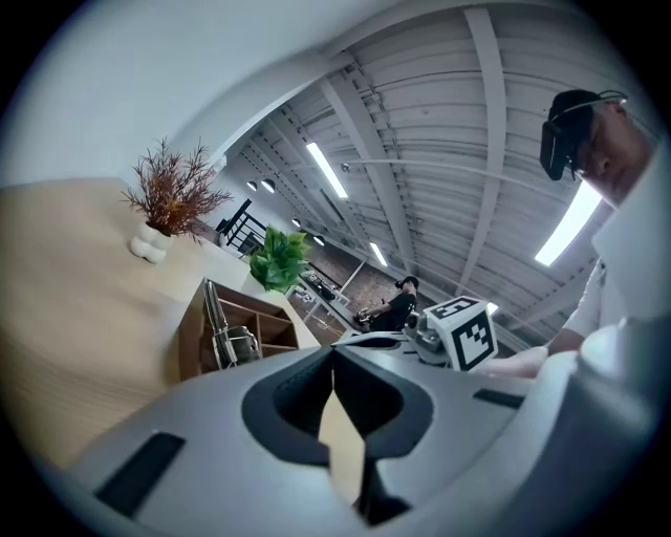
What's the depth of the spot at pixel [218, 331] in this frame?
0.16 meters.
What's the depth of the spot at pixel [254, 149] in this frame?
3.62 meters.
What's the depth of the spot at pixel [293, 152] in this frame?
3.40 meters.
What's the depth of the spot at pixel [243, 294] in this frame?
0.29 meters.
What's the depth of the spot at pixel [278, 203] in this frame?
4.39 meters.
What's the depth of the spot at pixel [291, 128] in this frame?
2.56 meters.
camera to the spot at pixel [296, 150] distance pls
2.88 meters.
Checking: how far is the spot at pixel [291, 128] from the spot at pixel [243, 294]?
3.75 meters.
